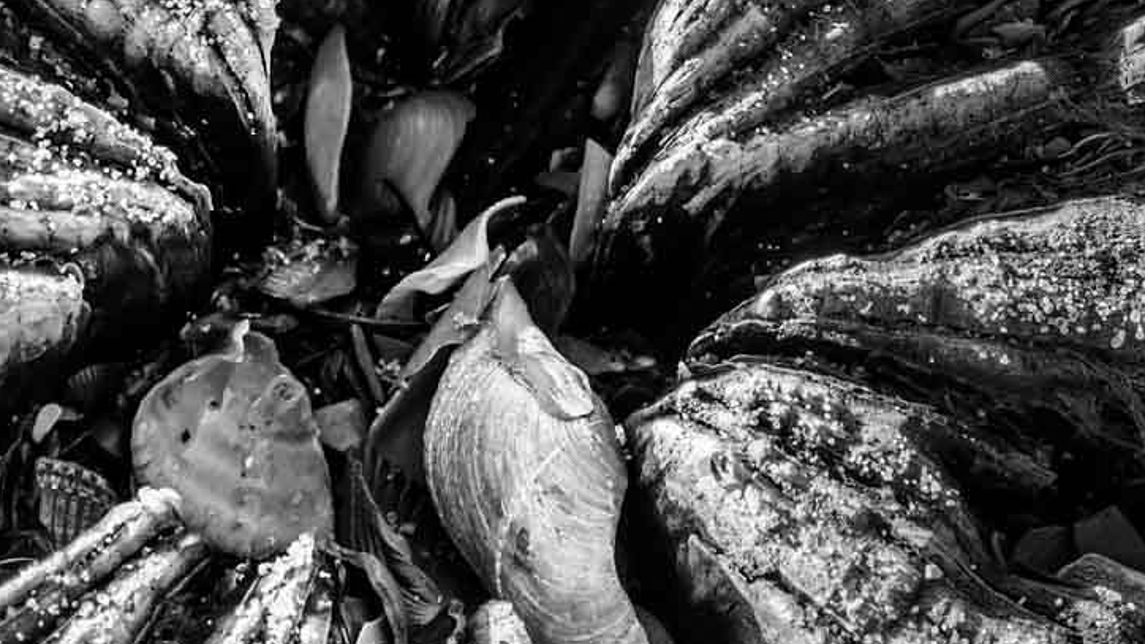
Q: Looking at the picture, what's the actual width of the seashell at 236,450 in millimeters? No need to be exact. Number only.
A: 53
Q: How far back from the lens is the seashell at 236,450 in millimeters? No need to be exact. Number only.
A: 454
